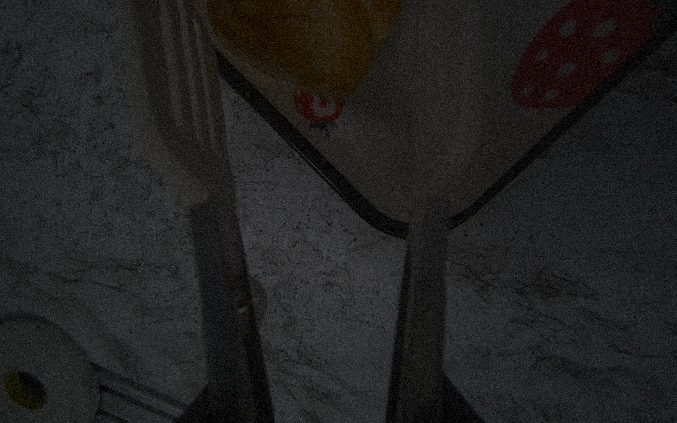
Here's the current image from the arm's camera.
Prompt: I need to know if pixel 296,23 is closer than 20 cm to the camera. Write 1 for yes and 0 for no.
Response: 1

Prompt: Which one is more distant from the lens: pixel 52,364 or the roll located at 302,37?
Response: Pixel 52,364

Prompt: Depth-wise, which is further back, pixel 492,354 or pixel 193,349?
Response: Pixel 193,349

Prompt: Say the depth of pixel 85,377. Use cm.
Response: 22.5 cm

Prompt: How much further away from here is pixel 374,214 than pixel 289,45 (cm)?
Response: 4.0 cm

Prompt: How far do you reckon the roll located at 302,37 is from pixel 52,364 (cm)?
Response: 32.9 cm

